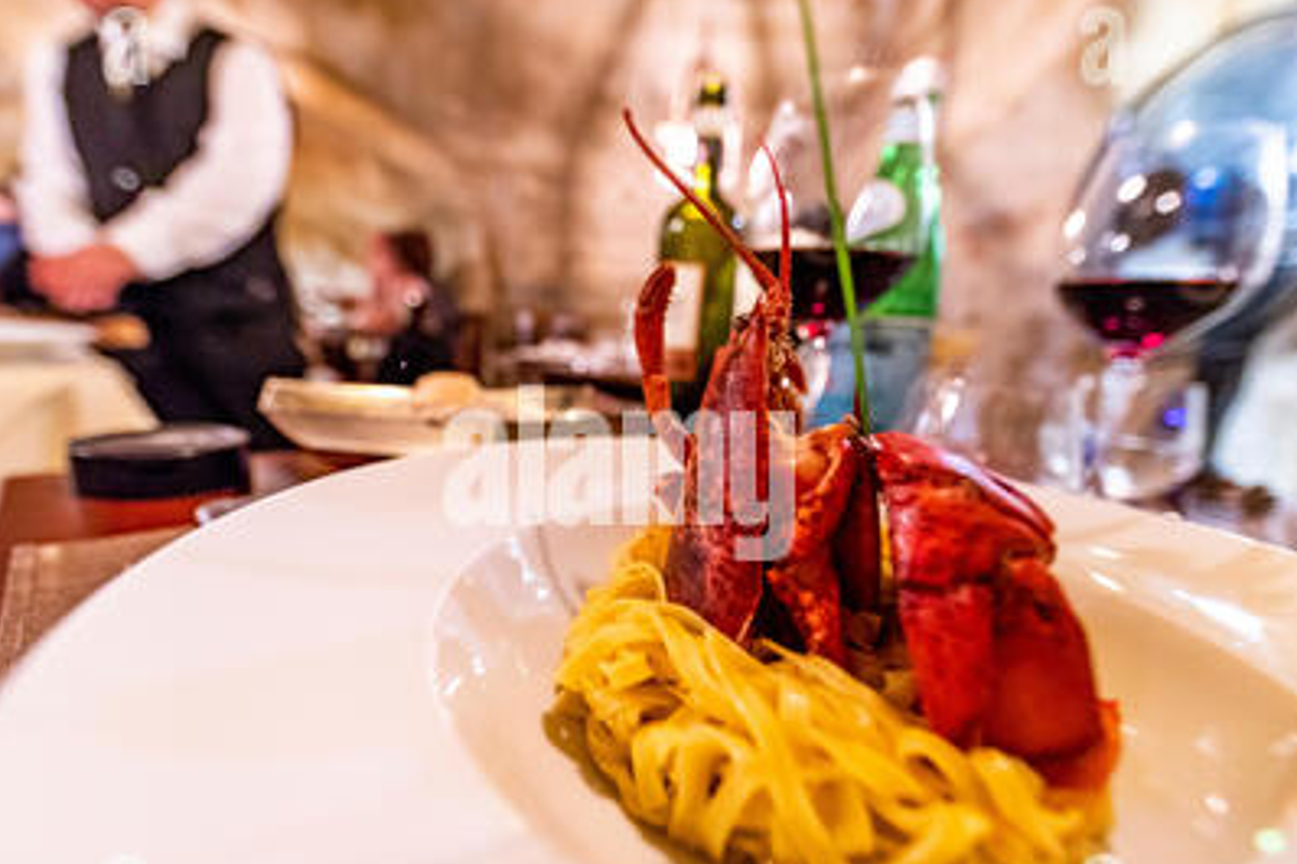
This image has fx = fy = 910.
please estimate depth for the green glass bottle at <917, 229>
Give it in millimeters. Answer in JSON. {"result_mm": 685}
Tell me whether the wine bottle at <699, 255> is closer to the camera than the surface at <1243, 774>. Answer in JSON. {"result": false}
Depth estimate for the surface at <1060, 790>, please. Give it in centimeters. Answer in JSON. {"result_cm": 29.6}
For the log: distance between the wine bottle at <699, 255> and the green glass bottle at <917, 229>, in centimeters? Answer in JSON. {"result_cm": 16.9}
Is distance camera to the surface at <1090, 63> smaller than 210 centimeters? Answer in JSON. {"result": true}
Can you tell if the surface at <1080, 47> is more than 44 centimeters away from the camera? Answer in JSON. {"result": true}
